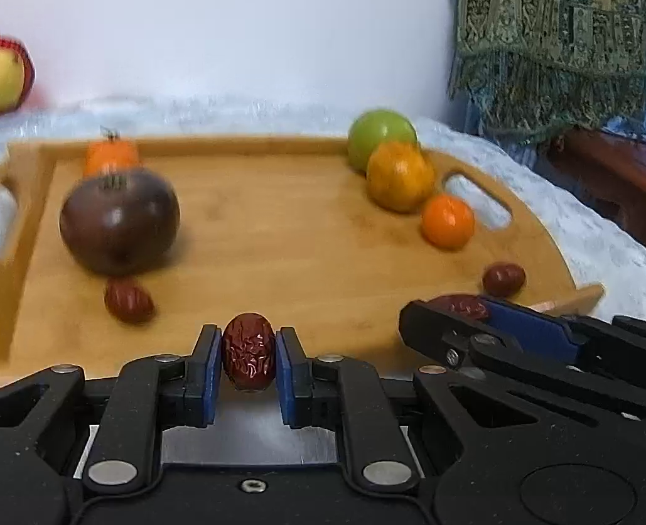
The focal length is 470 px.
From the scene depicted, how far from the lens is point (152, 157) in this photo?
355mm

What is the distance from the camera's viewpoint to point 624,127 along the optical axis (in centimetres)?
82.9

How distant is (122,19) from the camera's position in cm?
56.2

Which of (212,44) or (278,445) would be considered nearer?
(278,445)

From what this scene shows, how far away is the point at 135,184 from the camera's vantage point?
221 mm

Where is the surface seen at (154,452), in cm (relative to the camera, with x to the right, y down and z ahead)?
(-2.5, 3.1, 6.6)

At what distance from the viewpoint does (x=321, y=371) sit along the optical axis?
0.108 m

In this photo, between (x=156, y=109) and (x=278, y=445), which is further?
(x=156, y=109)

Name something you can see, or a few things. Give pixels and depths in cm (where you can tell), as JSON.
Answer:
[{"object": "stem", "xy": [110, 135]}, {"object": "wooden tray", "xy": [255, 230], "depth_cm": 29.1}, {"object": "loose date", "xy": [129, 299], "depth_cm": 19.6}, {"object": "dark purple-brown fruit", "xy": [120, 225], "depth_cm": 20.9}, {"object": "upright red date", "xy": [248, 354], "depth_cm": 13.7}, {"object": "yellow-orange citrus", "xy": [399, 177], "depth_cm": 31.9}]

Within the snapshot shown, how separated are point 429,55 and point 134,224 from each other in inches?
28.61

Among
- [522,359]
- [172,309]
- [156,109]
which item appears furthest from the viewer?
[156,109]

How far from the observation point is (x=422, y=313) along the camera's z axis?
0.574 feet

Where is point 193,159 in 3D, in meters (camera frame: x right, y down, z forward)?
(-0.105, -0.084, 0.366)

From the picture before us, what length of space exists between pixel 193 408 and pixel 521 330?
0.128 meters

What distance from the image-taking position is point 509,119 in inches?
28.20

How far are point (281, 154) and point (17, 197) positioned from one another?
222 millimetres

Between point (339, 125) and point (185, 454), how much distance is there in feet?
1.556

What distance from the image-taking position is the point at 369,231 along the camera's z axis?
31.3 centimetres
